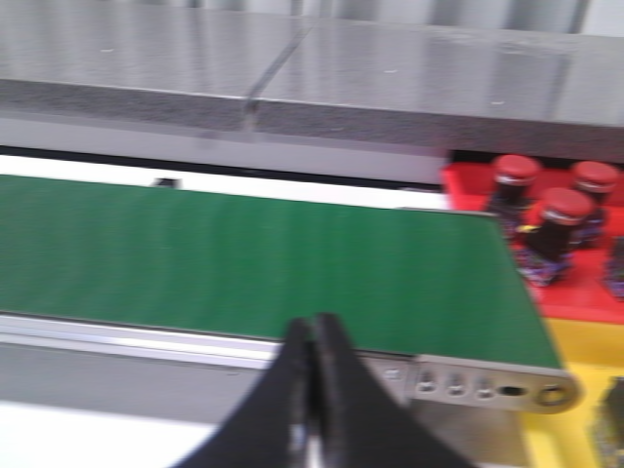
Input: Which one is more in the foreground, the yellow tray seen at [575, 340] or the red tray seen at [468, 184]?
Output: The yellow tray.
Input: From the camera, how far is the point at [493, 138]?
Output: Roughly 503 millimeters from the viewpoint.
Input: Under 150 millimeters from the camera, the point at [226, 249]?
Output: Nope.
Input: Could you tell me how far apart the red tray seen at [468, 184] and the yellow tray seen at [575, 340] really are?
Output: Estimated: 244 millimeters.
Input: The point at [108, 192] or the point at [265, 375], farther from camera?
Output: The farther one is the point at [108, 192].
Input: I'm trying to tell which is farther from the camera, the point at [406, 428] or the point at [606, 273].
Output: Farther: the point at [606, 273]
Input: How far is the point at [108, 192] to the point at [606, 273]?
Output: roughly 411 millimeters
